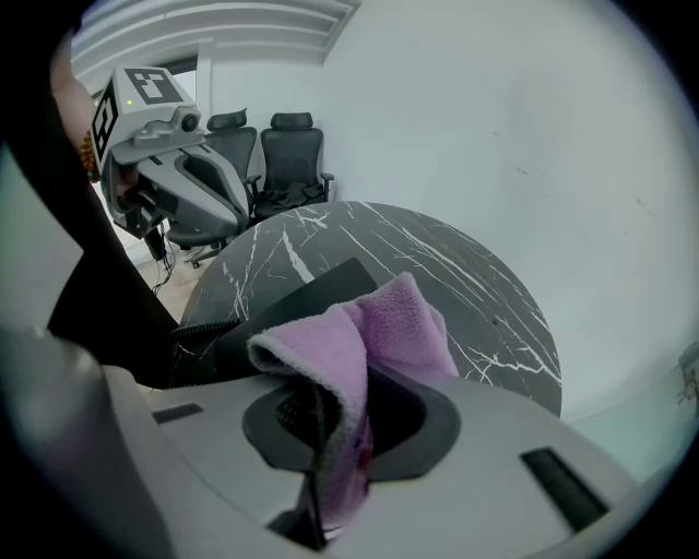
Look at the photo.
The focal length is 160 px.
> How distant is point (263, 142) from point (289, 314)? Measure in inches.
The distance is about 61.6 in.
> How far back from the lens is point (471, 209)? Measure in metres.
Point (471, 209) sits about 0.493 m away.
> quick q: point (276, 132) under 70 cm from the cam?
Nope
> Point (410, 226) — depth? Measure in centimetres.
Approximately 47.5 cm.
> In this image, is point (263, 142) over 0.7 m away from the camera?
Yep
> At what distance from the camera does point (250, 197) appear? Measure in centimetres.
The depth is 100.5 cm.
